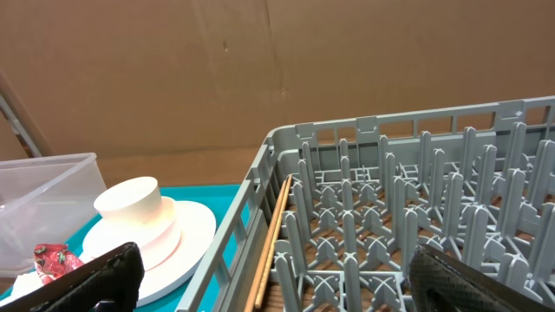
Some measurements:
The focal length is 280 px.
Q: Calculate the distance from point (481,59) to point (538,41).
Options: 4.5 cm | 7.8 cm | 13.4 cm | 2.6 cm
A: 7.8 cm
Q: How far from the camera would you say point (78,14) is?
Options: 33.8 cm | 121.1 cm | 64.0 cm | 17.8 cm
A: 64.0 cm
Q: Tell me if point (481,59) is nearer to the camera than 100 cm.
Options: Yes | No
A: Yes
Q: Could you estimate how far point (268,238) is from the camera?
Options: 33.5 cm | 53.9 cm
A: 33.5 cm
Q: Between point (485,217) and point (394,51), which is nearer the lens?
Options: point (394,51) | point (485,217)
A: point (485,217)
